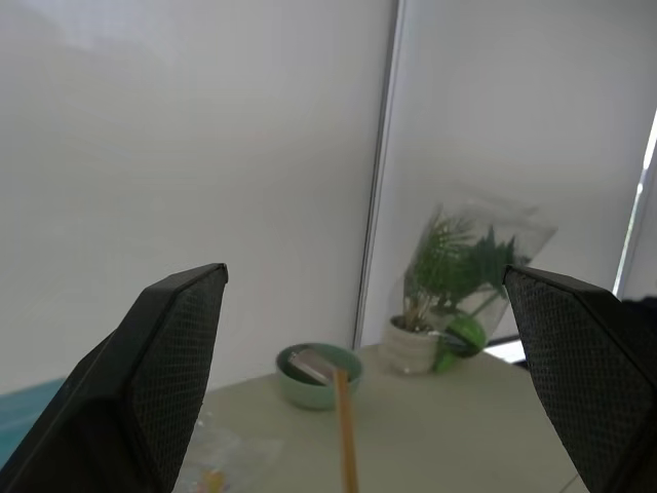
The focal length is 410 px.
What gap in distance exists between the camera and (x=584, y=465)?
7.2cm

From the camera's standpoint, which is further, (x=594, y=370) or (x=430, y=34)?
(x=430, y=34)

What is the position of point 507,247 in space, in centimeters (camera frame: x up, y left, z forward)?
(0.1, -31.5, 71.4)

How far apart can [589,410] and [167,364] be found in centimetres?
7.4

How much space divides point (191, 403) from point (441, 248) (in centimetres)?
63.9

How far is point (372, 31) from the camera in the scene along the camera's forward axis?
764 millimetres

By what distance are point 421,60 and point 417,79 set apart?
0.125ft

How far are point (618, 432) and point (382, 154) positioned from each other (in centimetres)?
75.8

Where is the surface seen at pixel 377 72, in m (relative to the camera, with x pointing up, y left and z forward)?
(0.341, -0.095, 0.788)

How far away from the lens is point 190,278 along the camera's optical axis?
0.279 ft

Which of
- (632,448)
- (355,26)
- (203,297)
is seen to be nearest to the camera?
(632,448)

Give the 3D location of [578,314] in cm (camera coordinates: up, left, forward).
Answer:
(-1.2, -4.6, 7.4)

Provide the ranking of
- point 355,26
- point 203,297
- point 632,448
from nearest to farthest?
point 632,448 → point 203,297 → point 355,26

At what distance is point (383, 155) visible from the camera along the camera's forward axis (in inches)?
31.07

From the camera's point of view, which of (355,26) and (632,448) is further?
(355,26)

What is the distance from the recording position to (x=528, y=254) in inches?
28.87

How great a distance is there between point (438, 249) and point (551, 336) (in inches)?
24.20

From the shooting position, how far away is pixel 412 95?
0.80 meters

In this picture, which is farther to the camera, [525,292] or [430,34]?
[430,34]

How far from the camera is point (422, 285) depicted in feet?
2.34

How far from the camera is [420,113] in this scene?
2.657 feet

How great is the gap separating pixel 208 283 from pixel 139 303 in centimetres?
1.9

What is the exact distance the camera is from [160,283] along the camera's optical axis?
82 millimetres
